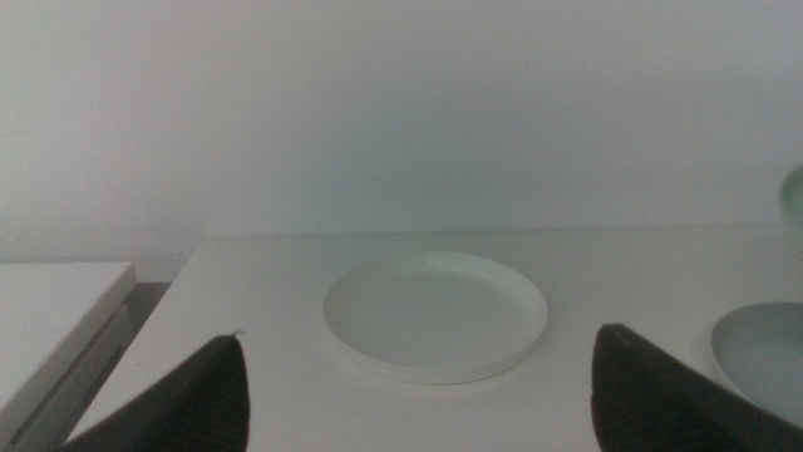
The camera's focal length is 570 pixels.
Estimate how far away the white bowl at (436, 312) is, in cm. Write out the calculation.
Real size ≈ 17.9 cm
Edges: (325, 318), (547, 318)
Apparent size = 547 − 325 = 222 px
Depth = focal length × real size / apparent size = 570 × 17.9 / 222 = 46.0 cm
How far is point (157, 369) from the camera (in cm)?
41.9
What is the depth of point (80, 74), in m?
0.566
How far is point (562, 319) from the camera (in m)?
0.475
